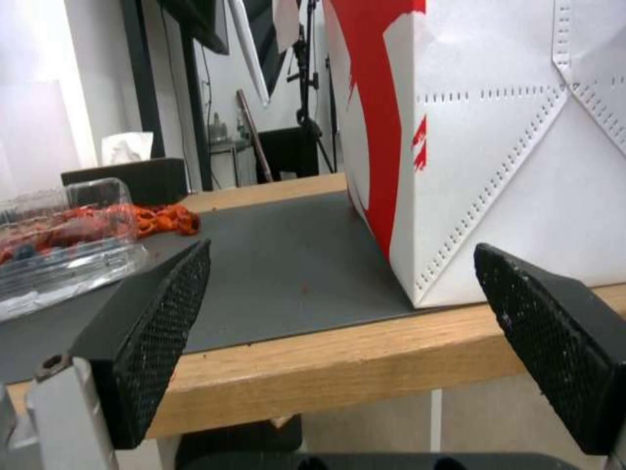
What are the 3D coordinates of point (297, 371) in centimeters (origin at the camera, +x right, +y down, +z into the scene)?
(-0.9, 6.1, 18.7)

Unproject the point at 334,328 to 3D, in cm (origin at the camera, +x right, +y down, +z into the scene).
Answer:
(1.5, 4.8, 21.6)

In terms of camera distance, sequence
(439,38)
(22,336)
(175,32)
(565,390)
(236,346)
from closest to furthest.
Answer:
(565,390) < (439,38) < (236,346) < (22,336) < (175,32)

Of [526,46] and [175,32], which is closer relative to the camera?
[526,46]

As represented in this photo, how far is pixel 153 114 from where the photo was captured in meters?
0.91

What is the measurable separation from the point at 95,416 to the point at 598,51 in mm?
272

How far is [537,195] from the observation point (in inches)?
7.84

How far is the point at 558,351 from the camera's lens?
0.08 m

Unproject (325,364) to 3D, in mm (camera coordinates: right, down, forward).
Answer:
(8, 58, 187)

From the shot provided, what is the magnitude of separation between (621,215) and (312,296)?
214mm

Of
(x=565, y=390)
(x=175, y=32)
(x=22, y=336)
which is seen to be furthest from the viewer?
(x=175, y=32)

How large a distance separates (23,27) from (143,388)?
96.7 centimetres

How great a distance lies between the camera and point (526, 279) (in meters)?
0.09

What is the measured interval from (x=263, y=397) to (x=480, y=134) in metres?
0.18

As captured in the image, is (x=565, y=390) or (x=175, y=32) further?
(x=175, y=32)

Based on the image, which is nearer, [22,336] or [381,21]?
[381,21]

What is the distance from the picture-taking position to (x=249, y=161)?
236.4cm

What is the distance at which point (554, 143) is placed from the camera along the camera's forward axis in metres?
0.19

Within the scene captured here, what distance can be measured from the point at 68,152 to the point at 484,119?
89.3 centimetres

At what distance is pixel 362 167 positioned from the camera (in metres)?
0.27

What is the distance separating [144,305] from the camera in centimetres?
8.2

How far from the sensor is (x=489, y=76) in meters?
0.18

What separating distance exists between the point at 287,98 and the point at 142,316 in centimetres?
281.9
